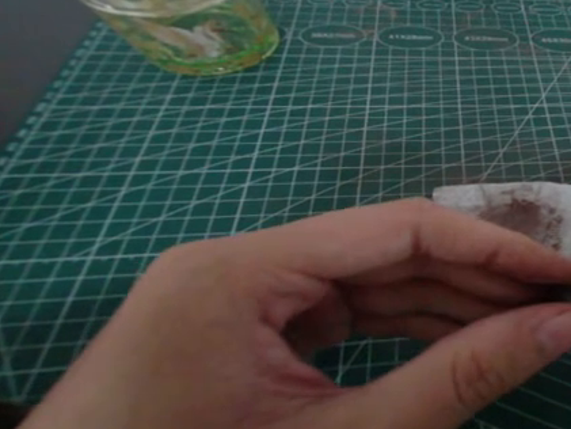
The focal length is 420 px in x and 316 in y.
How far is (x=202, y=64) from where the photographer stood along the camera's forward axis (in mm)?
259

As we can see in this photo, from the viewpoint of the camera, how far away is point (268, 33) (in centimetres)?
25.6

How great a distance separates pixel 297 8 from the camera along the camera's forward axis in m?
0.28

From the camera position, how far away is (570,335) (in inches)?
3.41

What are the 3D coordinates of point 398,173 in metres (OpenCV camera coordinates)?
(0.048, -0.024, 0.209)

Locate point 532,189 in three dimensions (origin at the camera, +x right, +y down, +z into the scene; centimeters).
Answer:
(10.4, -1.1, 17.5)

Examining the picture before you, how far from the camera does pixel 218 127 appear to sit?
9.84 inches

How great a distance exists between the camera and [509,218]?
176 millimetres

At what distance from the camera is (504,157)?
0.19 meters

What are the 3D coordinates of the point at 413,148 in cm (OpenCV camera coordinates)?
(5.6, -4.2, 21.3)

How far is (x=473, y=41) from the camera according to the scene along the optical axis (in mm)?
234

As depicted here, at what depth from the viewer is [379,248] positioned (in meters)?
0.10
